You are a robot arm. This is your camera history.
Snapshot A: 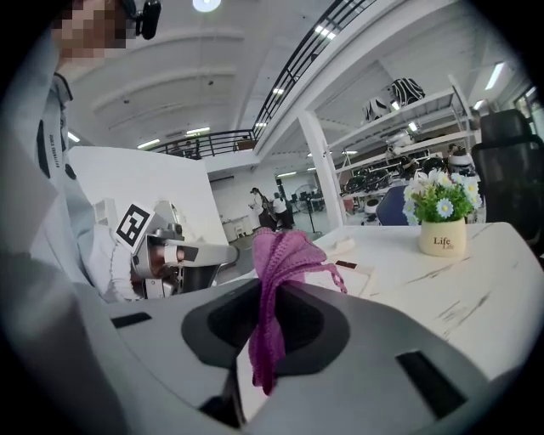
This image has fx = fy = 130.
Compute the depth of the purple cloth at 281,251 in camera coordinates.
0.10 m
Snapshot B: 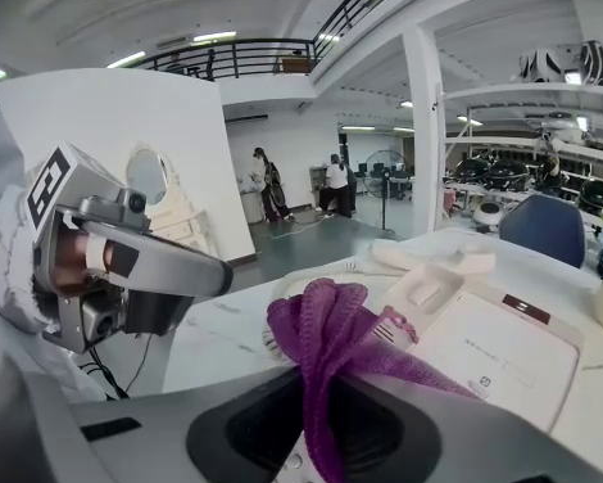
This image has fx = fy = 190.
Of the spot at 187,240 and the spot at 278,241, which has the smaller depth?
The spot at 187,240
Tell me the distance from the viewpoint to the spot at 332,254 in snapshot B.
2.34 m
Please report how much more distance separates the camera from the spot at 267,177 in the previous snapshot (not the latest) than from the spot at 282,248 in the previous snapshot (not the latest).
4.86 m
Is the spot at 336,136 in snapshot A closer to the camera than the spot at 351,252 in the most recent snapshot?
No
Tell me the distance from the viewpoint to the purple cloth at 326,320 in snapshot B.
0.10 m
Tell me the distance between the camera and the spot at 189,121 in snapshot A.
4.28 m
